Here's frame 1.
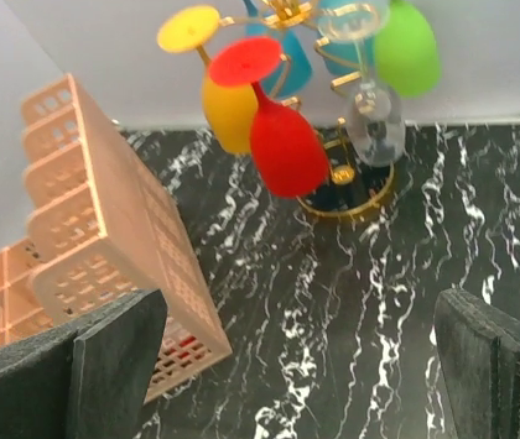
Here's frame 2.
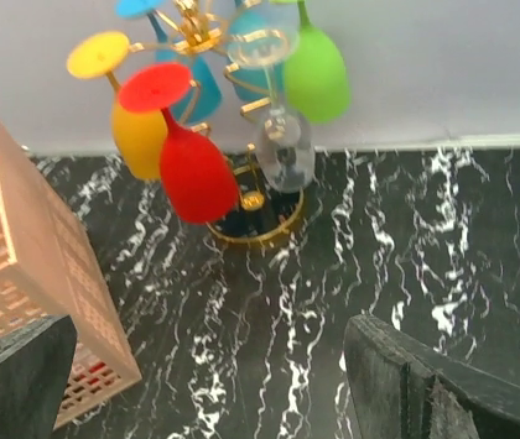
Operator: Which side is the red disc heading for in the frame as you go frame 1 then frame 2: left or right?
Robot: left
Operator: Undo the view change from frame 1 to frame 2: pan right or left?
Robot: left
